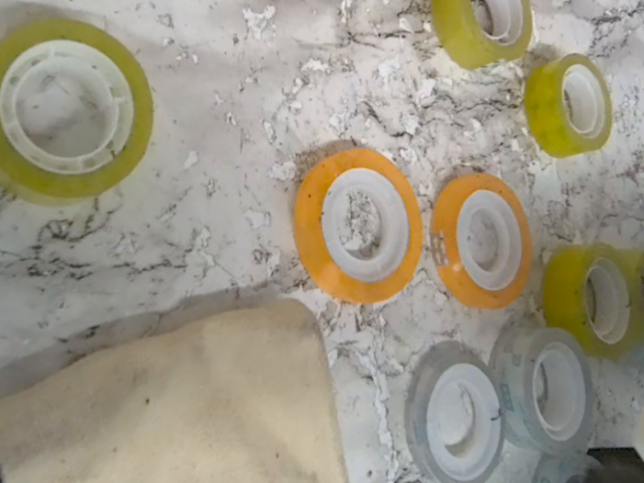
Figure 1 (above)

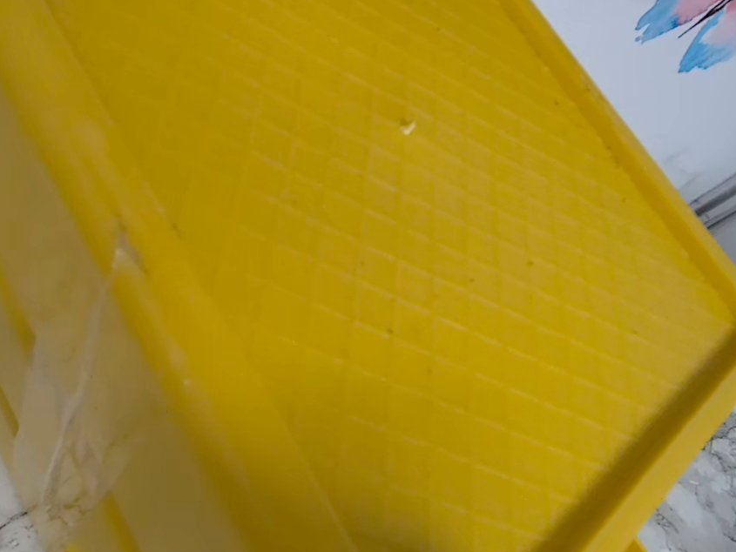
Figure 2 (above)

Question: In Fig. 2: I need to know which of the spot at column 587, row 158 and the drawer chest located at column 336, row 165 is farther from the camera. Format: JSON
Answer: {"estimate": "spot at column 587, row 158"}

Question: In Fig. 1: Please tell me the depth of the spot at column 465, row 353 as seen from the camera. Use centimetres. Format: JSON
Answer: {"estimate_cm": 25.9}

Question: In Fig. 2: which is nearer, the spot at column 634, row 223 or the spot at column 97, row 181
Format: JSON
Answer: {"estimate": "spot at column 97, row 181"}

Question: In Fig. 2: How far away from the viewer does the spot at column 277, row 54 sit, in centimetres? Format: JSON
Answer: {"estimate_cm": 14.5}

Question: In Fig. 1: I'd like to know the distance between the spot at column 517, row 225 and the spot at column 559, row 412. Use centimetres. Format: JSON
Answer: {"estimate_cm": 7.4}

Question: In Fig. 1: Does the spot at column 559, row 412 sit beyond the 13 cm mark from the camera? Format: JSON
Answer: {"estimate": true}

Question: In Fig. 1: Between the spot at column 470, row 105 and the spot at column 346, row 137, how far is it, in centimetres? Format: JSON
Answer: {"estimate_cm": 7.5}

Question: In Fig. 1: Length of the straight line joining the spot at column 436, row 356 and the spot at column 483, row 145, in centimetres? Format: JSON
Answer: {"estimate_cm": 9.4}

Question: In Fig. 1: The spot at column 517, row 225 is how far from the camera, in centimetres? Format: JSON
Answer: {"estimate_cm": 28.4}

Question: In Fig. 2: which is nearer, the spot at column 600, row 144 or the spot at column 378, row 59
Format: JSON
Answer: {"estimate": "spot at column 378, row 59"}

